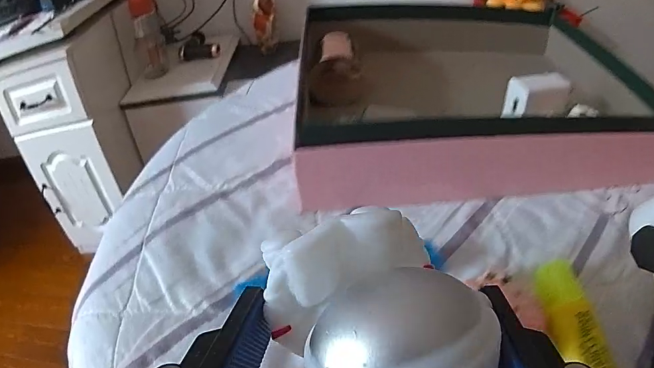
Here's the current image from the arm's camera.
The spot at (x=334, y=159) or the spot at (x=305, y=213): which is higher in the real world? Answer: The spot at (x=334, y=159)
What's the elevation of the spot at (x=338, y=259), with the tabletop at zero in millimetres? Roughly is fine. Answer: 88 mm
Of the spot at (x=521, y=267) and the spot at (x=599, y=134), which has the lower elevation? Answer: The spot at (x=521, y=267)
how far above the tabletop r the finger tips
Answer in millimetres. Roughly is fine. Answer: 57 mm
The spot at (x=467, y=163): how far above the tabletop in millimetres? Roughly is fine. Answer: 28 mm
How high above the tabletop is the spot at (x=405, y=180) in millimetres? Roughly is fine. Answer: 18 mm
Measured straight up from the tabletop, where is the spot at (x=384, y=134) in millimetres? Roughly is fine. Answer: 49 mm
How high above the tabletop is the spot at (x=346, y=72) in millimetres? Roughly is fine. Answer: 34 mm
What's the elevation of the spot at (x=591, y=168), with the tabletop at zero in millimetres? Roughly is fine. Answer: 20 mm
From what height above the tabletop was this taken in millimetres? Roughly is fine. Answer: 167 mm
